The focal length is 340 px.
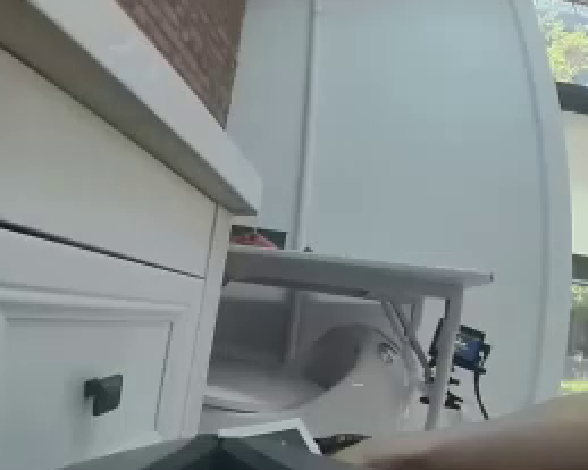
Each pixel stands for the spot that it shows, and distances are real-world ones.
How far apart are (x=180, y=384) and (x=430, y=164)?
1.23 meters

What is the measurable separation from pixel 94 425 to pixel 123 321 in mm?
91

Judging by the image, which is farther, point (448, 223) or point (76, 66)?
point (448, 223)

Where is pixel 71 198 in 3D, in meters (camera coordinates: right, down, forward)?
(-0.143, -0.028, 0.194)

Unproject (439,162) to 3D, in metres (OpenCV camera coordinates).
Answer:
(0.547, -0.276, 1.300)

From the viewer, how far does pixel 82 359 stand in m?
0.21

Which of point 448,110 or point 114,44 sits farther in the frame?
point 448,110

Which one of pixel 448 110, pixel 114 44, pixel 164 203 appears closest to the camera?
pixel 114 44

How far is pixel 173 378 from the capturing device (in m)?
0.33

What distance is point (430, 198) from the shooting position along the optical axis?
1272 millimetres

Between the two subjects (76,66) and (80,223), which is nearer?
(76,66)

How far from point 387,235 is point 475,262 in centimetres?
32.6

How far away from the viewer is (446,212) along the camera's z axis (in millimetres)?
1252

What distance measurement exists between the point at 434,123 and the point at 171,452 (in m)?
1.47

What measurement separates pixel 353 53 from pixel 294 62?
0.850 feet

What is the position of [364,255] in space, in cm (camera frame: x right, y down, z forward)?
(25.4, 7.1, 125.8)

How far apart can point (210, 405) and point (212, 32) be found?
140.2cm

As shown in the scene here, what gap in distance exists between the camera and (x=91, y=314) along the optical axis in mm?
212

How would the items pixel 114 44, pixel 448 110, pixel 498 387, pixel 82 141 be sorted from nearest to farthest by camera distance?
pixel 114 44, pixel 82 141, pixel 498 387, pixel 448 110

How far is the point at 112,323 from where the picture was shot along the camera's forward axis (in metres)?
0.24

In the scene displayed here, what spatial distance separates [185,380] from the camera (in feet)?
1.14

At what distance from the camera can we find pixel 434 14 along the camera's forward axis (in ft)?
4.81

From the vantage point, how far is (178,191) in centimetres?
32.0
